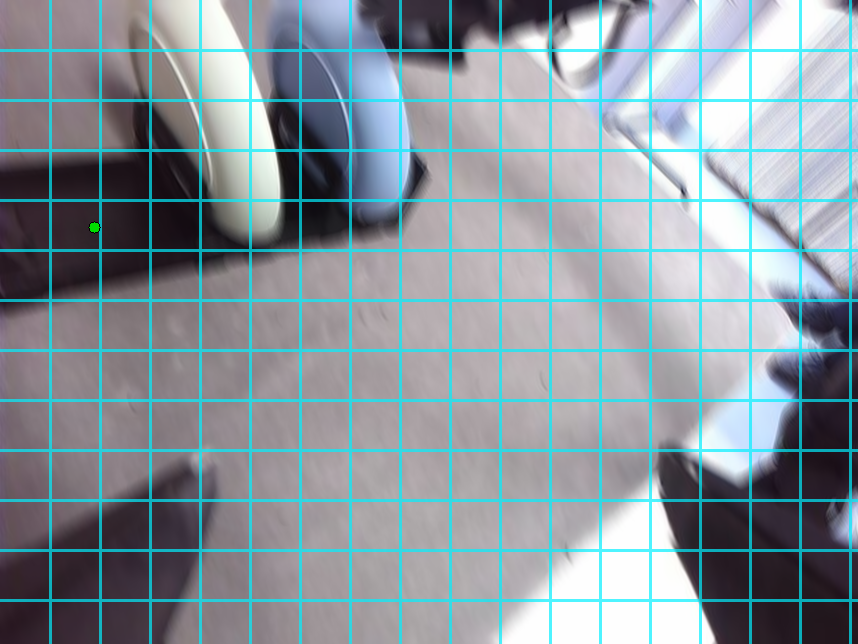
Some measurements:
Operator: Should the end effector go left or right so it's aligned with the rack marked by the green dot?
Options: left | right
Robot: left
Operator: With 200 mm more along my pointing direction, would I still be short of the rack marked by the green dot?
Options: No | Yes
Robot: Yes
